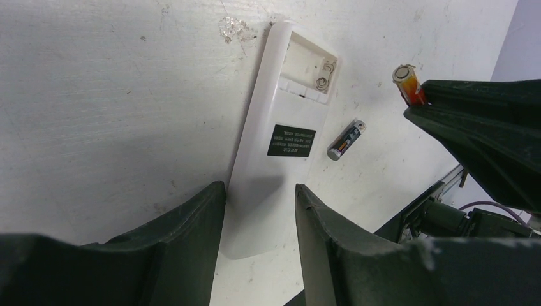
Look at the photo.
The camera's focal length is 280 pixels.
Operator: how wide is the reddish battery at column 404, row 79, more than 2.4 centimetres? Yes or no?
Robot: no
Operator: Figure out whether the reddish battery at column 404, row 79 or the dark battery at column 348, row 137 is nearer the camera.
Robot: the reddish battery
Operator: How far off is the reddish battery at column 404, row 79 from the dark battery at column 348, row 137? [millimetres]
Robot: 83 millimetres
